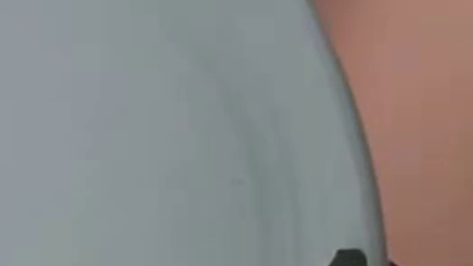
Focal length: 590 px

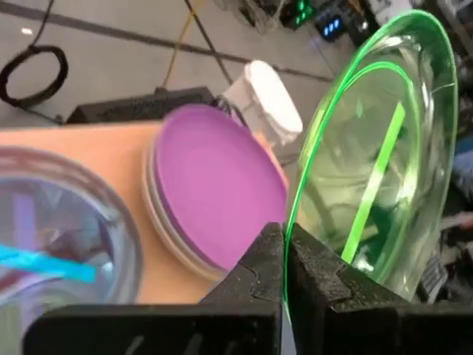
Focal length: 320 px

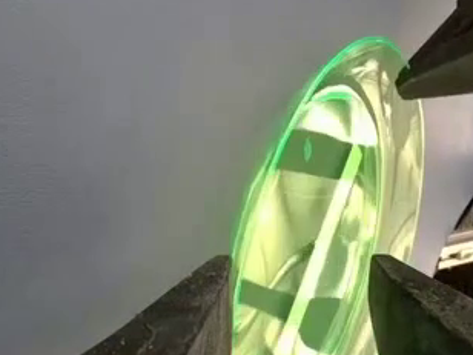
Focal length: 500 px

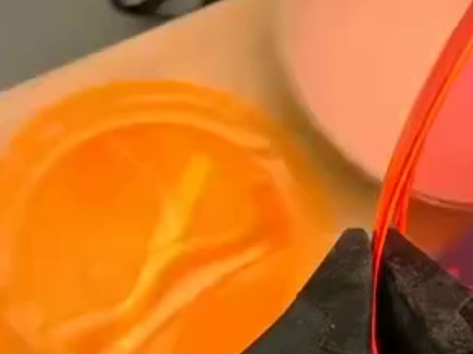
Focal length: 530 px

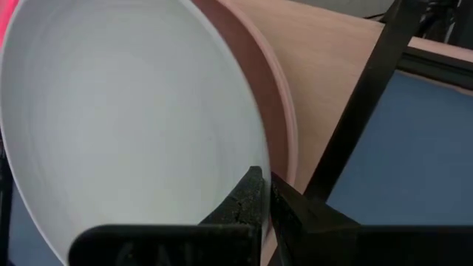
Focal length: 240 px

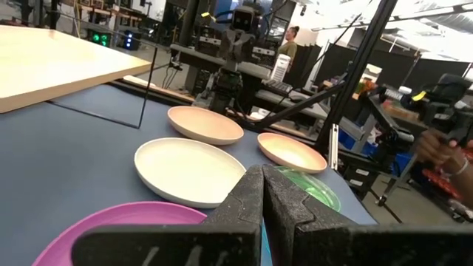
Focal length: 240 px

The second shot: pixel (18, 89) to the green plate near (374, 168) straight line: 1.439 m.
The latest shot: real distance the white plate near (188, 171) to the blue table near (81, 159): 0.159 m.
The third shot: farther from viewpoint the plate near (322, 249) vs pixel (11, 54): The plate near (322, 249).
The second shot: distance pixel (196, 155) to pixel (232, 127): 0.063 m.
